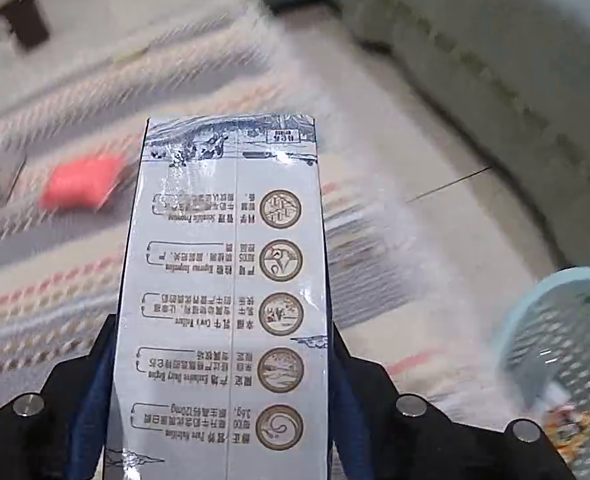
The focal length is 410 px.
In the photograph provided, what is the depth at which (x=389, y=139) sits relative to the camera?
85.8cm

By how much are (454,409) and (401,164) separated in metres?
0.69

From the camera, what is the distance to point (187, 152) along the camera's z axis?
119 millimetres

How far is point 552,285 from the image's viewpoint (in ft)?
1.19

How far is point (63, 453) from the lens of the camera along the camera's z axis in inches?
2.38

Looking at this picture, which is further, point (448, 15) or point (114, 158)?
point (448, 15)

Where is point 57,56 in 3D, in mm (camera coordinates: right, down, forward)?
(-337, -271, 487)

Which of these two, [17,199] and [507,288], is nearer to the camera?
[17,199]

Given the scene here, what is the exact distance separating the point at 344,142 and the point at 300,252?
7.96 inches

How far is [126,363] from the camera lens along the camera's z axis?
0.305 feet

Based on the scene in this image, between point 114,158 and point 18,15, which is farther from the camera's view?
point 18,15

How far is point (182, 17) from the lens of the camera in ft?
1.47

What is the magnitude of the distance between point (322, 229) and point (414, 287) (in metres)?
0.13

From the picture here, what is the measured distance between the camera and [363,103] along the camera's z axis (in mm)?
935

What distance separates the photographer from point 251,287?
0.10m

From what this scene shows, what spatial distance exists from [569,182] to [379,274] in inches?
20.83

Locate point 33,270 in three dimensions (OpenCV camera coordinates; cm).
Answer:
(-18.8, 2.4, 25.7)

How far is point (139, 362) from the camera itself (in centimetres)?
9.3

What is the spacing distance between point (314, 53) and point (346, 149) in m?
0.92

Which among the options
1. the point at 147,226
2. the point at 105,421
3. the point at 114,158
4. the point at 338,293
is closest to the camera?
the point at 105,421

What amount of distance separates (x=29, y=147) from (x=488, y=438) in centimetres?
43.2

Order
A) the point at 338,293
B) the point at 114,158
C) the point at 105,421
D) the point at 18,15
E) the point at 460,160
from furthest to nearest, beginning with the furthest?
the point at 460,160 → the point at 18,15 → the point at 114,158 → the point at 338,293 → the point at 105,421

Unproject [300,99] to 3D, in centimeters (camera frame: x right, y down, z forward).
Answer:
(0.7, -11.6, 32.9)
